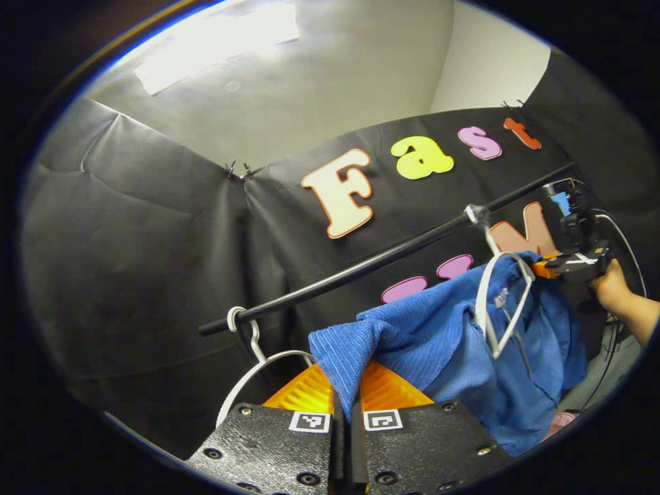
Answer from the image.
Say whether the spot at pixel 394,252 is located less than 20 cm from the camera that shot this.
No

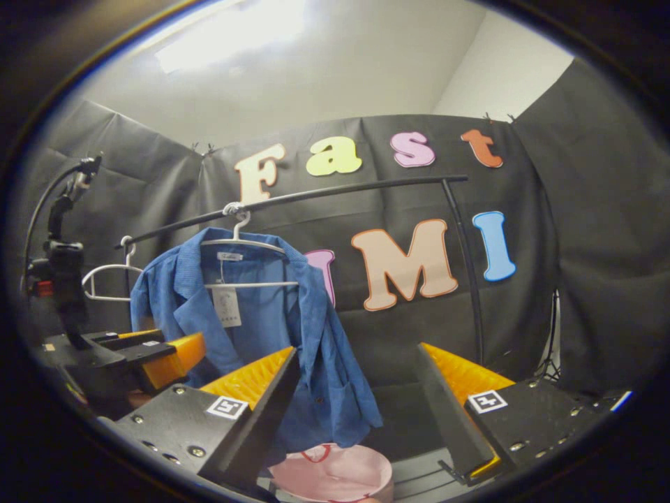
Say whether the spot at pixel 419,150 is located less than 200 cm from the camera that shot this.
Yes

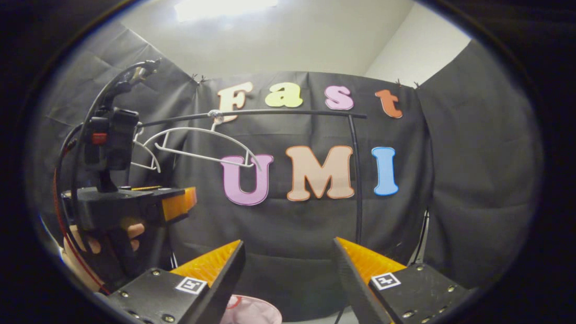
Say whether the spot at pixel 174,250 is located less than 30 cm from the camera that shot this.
No

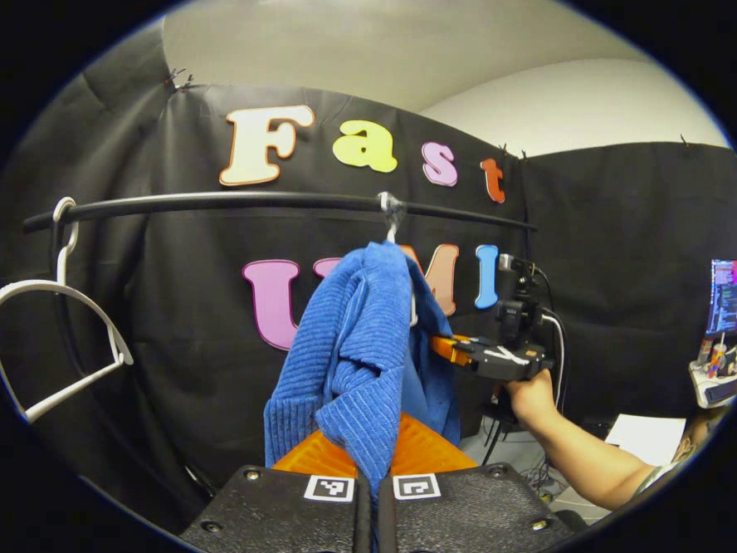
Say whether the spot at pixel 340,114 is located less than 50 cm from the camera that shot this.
No

